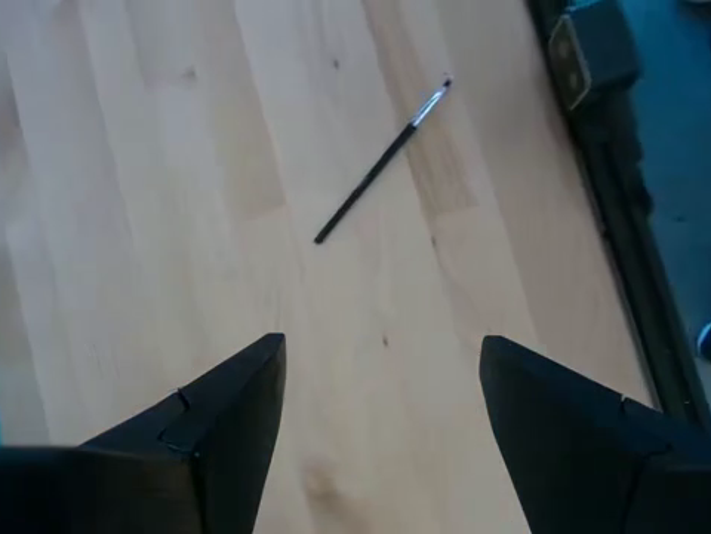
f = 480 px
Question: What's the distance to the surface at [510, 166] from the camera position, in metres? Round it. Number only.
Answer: 0.31

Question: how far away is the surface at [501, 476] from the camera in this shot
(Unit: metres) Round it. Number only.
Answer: 0.31

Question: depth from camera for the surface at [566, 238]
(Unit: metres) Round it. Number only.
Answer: 0.30

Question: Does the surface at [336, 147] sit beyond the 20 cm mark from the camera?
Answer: Yes

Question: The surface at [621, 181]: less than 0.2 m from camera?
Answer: No

